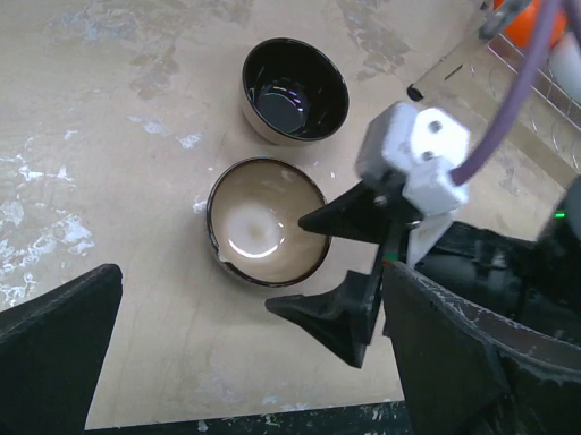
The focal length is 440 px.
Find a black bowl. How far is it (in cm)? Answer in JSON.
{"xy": [296, 92], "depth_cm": 47.3}
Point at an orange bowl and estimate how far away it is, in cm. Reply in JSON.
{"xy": [518, 33], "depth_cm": 60.3}
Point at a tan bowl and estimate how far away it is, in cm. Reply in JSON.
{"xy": [259, 201], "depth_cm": 41.5}
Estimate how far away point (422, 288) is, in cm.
11.2
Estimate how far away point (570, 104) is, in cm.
69.5
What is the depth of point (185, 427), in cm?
35.6
